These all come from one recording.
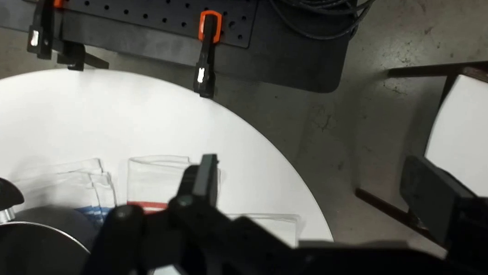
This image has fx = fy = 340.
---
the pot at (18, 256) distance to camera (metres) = 0.58
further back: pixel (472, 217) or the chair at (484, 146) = chair at (484, 146)
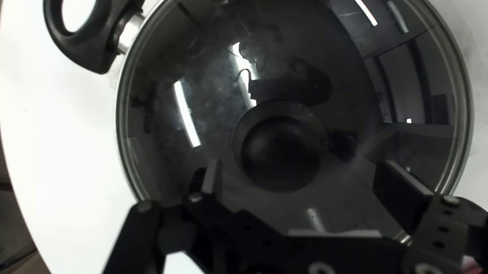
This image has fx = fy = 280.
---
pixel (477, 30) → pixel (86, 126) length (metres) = 0.43
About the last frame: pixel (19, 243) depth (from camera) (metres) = 1.27
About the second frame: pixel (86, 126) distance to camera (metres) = 0.35
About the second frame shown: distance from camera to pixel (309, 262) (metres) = 0.07
